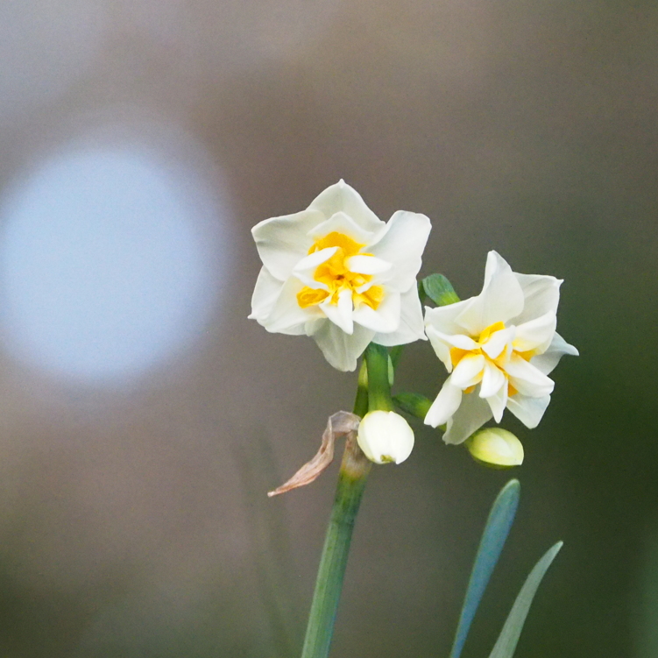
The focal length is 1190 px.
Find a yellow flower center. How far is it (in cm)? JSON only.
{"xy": [340, 274], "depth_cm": 23.8}
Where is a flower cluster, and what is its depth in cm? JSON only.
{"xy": [385, 309], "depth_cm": 23.6}
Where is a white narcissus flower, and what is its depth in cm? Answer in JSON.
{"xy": [496, 350], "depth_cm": 23.0}
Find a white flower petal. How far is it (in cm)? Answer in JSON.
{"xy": [493, 298], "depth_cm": 23.9}
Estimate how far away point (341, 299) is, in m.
0.231
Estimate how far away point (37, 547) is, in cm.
35.2
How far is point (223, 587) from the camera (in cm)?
35.8
